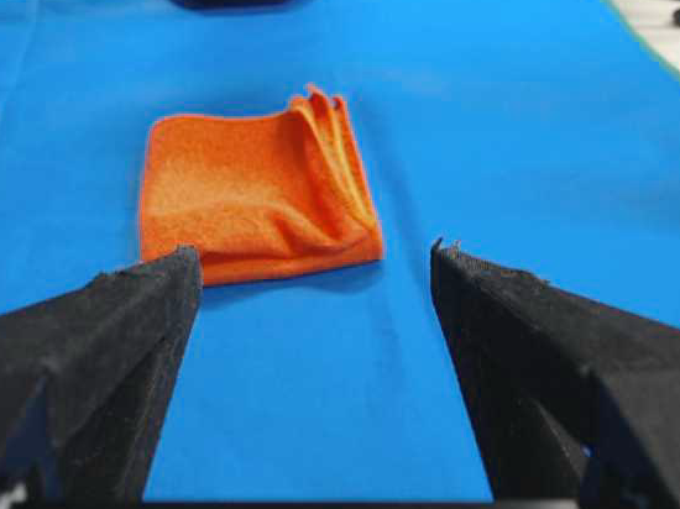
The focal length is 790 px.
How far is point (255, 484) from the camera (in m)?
0.36
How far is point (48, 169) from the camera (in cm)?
55.1
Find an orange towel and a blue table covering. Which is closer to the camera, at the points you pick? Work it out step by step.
Orange towel: at (266, 193), depth ~ 48.6 cm
Blue table covering: at (523, 135), depth ~ 54.8 cm
Compare the depths: 48.6 < 54.8
Answer: orange towel
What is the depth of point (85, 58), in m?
0.67
